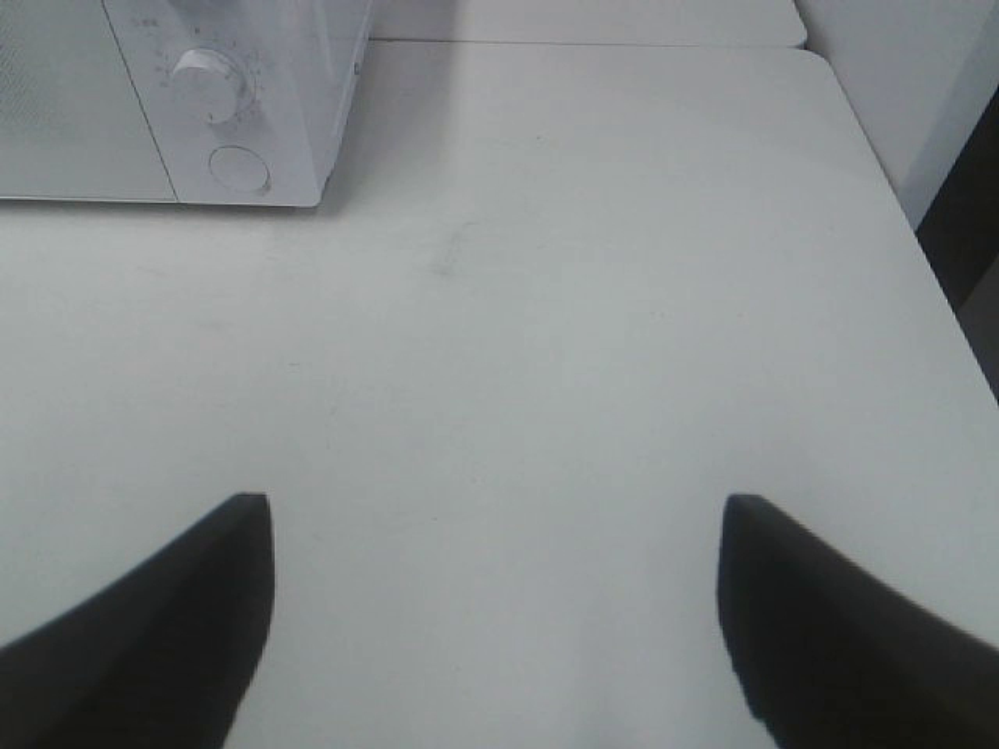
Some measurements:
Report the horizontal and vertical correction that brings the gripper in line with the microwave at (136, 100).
20.3cm left, 4.2cm up
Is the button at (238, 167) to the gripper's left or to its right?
left
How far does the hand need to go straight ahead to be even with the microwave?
around 38.0cm
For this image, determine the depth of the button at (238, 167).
around 48.9cm
